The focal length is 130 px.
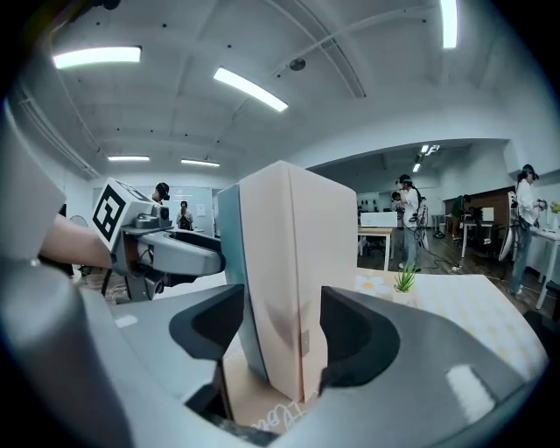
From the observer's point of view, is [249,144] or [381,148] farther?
[249,144]

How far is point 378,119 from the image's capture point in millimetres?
1734

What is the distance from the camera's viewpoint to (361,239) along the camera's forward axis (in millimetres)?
2800

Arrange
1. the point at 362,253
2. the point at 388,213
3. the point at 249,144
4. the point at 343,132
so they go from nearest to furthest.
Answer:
1. the point at 388,213
2. the point at 343,132
3. the point at 362,253
4. the point at 249,144

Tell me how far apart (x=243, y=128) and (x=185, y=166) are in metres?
2.553

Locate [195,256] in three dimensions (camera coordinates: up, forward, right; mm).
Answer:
(-33, 110, -82)

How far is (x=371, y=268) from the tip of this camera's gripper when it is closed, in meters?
2.648

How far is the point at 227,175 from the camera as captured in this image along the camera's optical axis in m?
5.132

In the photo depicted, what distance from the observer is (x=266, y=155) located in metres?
3.906

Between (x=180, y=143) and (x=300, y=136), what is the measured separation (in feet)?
11.985

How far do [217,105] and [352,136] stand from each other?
119.88 inches

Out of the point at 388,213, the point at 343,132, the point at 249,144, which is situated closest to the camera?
the point at 388,213

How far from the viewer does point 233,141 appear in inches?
152.24

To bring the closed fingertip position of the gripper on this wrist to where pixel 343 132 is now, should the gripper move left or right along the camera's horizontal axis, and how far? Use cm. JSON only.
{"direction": "right", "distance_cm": 123.4}

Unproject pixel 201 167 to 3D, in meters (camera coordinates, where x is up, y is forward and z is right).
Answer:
(2.084, 4.360, -3.080)

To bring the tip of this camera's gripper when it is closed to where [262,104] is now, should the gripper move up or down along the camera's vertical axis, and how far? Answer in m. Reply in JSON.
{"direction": "up", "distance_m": 2.767}

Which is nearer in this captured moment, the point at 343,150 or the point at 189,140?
the point at 343,150

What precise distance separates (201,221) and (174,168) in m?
2.176

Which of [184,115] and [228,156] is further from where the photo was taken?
[228,156]

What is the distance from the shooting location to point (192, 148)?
143.52 inches

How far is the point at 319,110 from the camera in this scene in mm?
2463

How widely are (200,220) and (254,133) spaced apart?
11.789 ft

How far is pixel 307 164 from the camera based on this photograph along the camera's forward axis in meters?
2.937

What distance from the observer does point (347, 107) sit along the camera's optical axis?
204.7 centimetres

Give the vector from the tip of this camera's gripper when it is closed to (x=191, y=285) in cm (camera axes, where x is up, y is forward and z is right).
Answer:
(-23.2, 38.6, -40.5)

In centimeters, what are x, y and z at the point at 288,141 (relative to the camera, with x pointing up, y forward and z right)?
(218.3, 323.5, 14.7)

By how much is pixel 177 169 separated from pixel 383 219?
595.0cm
